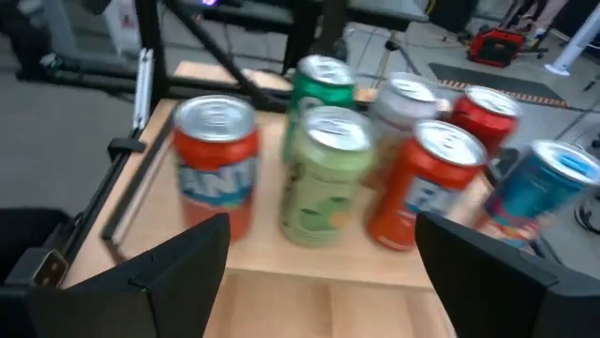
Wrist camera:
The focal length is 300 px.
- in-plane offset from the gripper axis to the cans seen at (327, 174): 1.1 cm right, 2.5 cm down
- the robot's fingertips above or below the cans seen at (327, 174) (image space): below
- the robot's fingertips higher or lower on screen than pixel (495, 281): higher
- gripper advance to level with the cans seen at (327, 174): 11.2 cm
